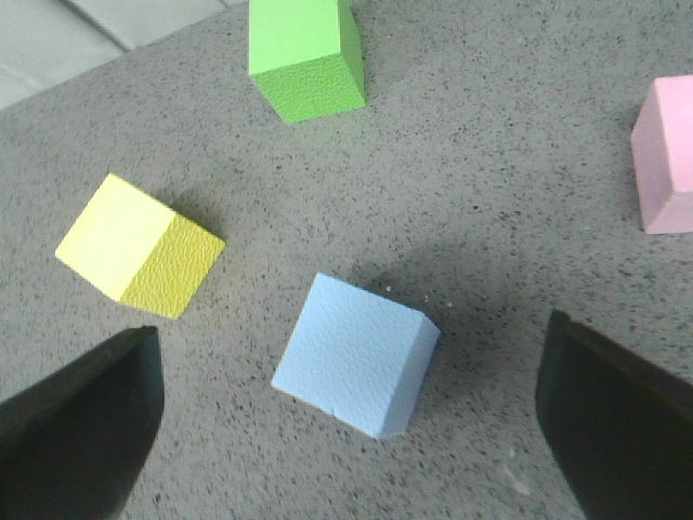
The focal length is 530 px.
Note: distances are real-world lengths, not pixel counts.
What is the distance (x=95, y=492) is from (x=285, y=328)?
0.839ft

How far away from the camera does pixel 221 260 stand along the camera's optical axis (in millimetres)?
362

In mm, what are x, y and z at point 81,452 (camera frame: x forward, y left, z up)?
(74, 37, -30)

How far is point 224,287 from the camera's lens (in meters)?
0.355

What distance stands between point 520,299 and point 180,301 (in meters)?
0.214

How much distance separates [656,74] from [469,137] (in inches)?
4.42

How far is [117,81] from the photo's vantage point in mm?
449

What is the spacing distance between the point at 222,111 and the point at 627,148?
0.912 feet

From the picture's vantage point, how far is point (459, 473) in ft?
0.912

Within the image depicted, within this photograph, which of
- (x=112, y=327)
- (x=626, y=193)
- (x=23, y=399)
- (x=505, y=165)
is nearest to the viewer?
(x=23, y=399)

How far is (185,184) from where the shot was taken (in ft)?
1.287

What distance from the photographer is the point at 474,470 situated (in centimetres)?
27.6

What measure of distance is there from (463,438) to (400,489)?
1.71 inches

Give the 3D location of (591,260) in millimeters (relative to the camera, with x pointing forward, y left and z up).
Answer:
(293, -134, -13)

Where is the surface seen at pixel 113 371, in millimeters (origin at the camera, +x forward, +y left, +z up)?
(82, 36, -21)

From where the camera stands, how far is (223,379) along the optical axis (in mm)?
334

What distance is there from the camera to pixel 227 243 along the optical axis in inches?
14.38

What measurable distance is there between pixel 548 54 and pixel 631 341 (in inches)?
7.22

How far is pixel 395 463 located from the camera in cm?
28.9

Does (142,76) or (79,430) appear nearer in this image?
(79,430)

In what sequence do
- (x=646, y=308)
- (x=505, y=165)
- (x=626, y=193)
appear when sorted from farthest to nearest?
1. (x=505, y=165)
2. (x=626, y=193)
3. (x=646, y=308)

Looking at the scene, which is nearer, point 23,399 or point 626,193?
point 23,399

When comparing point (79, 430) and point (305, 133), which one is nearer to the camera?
point (79, 430)
